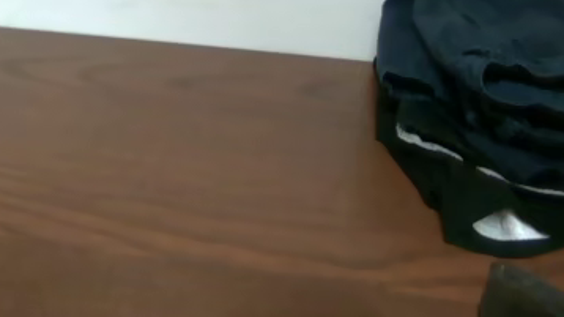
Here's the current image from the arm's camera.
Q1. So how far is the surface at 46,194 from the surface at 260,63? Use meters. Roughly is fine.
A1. 0.30

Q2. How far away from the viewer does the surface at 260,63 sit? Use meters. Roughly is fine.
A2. 0.59

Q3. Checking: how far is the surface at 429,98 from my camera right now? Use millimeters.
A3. 410

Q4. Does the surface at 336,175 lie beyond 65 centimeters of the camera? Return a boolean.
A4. False

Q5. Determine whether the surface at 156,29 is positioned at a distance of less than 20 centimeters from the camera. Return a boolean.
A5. False

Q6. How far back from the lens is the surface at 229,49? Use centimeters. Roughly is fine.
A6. 61

